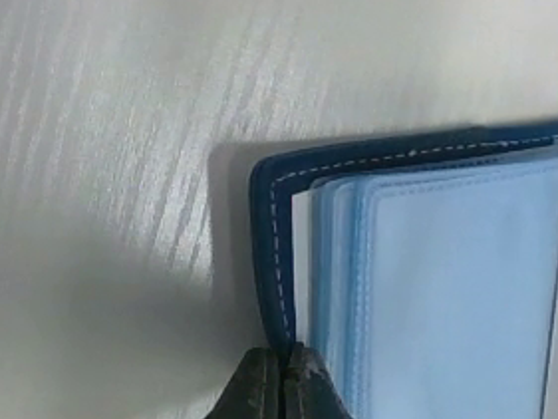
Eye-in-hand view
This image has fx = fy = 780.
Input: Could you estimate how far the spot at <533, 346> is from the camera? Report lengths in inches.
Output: 6.7 inches.
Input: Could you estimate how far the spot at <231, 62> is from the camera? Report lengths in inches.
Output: 5.4 inches.
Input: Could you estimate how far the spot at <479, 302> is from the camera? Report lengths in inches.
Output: 6.3 inches.
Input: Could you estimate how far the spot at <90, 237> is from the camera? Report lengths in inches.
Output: 5.2 inches.
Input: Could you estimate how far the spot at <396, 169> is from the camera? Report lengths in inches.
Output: 5.8 inches.
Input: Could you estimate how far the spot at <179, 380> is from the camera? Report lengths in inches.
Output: 5.7 inches.
